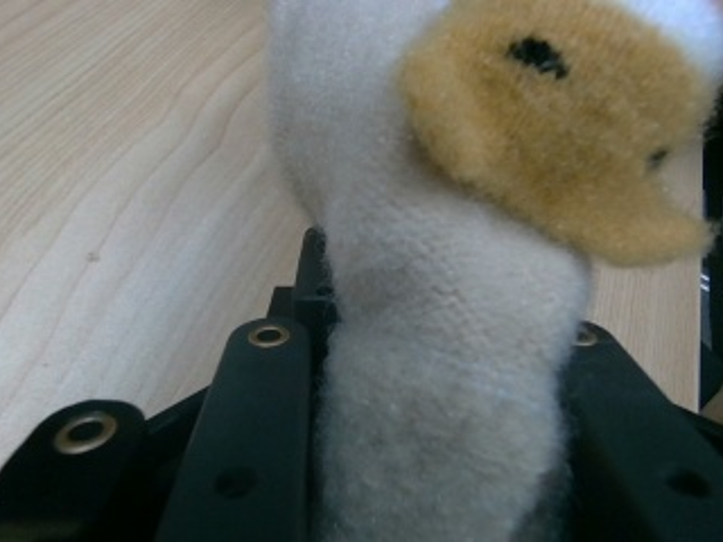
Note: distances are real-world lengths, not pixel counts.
Straight-line distance, the point at (586, 217) to the point at (694, 310): 0.203 metres.
The real-world distance between the point at (421, 516) and the point at (455, 181) is approximately 0.044 metres.
In the real scene, the point at (482, 89) and the point at (321, 77) are separated by 0.027 metres, point to point.
